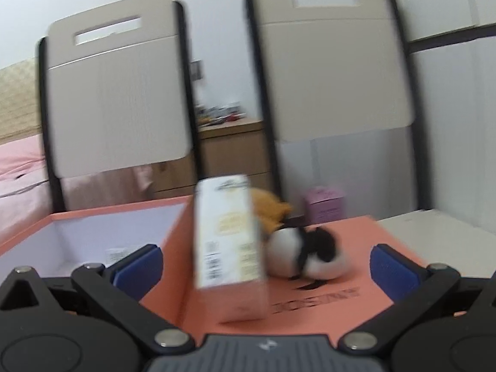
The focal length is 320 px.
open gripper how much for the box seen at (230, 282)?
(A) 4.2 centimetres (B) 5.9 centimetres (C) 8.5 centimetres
(B)
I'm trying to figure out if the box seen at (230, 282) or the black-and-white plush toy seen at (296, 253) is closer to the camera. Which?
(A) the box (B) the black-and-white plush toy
(A)
